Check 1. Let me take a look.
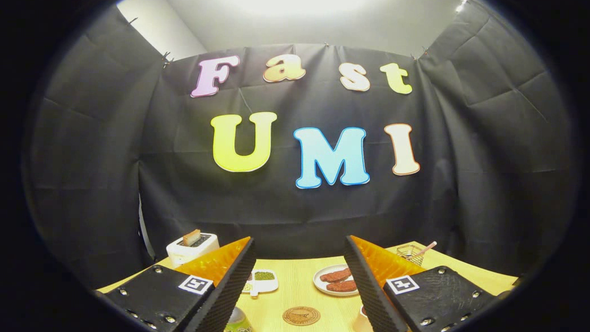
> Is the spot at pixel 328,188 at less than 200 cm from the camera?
Yes
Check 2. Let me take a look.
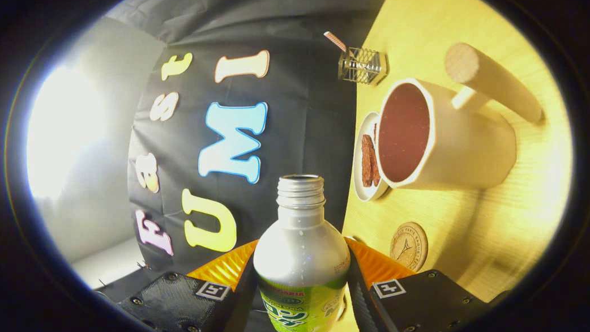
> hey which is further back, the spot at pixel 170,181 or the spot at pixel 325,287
The spot at pixel 170,181
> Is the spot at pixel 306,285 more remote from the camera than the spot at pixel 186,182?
No
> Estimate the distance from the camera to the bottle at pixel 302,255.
9.3 cm
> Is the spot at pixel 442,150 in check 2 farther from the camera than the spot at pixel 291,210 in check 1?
No
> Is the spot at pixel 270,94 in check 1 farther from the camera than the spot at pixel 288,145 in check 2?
Yes
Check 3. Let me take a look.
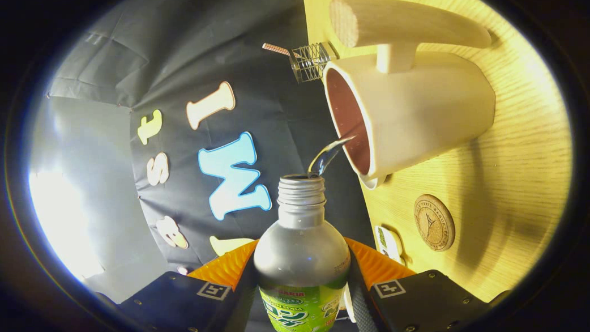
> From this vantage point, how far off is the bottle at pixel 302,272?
8.8 cm
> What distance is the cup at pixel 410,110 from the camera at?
7.4 cm
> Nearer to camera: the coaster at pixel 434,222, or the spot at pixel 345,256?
The spot at pixel 345,256
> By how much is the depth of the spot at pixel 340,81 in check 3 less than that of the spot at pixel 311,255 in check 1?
63.4 cm
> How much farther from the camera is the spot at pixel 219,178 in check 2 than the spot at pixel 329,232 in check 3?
62.3 cm
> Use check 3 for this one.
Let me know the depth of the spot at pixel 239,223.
73.8 cm
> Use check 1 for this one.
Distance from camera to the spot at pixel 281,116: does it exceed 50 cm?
Yes
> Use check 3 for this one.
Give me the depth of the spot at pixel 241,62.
75.8 cm
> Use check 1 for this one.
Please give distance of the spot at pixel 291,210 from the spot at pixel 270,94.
64.7 cm
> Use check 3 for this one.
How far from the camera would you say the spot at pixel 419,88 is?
7.0 cm
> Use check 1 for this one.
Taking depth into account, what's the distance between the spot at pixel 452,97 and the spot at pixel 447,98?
4.5 cm
